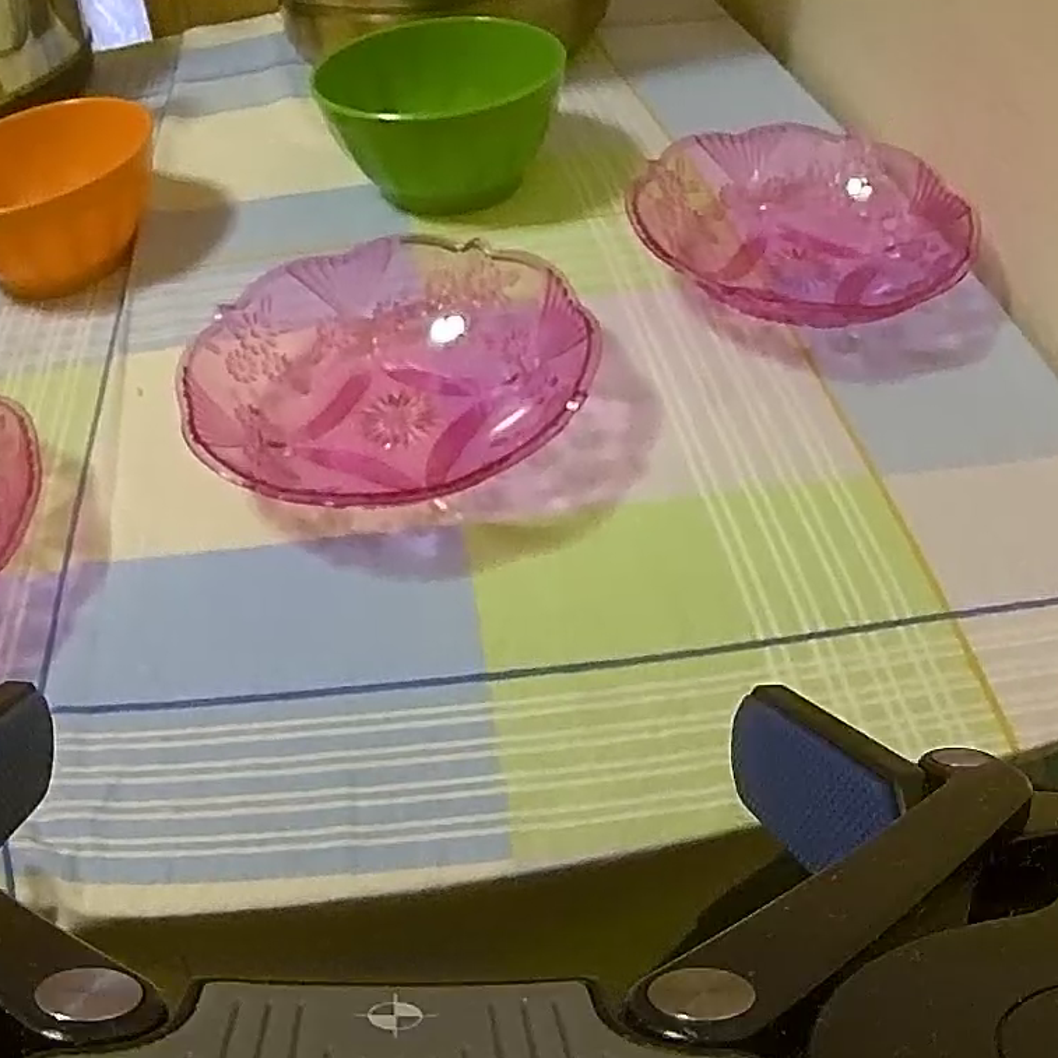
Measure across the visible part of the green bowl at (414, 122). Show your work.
True size ≈ 12.3 cm
Edges: (326, 116), (551, 116)
Size in the image = 551 - 326 = 225 px
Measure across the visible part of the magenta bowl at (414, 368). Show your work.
True size ≈ 17.8 cm
Edges: (184, 428), (593, 320)
Size in the image = sqrt((593 - 184)^2 + (428 - 320)^2) = 423 px
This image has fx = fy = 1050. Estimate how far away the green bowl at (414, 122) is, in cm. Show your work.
Depth = focal length * true size / size in the image = 1050 * 12.3 / 225 = 57.4 cm
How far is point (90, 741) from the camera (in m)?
0.364
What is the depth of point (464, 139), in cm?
54.3
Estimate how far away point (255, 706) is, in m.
0.367
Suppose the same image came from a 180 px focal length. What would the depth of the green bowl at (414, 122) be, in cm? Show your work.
Depth = focal length * true size / size in the image = 180 * 12.3 / 225 = 9.8 cm
